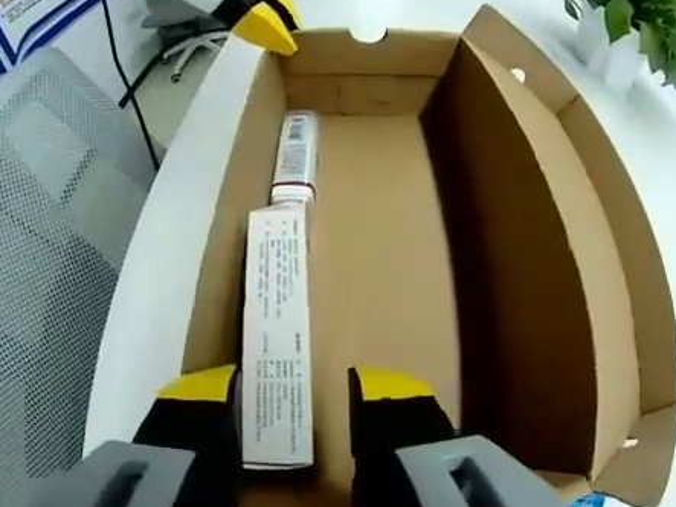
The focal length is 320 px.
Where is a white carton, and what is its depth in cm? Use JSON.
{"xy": [278, 405], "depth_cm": 11.0}
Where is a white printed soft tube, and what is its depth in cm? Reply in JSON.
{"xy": [295, 176], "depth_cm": 21.2}
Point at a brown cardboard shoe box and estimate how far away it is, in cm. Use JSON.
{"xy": [484, 252], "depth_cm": 17.6}
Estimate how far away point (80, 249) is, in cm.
23.1
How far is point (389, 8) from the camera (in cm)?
43.4
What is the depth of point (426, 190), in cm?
22.6
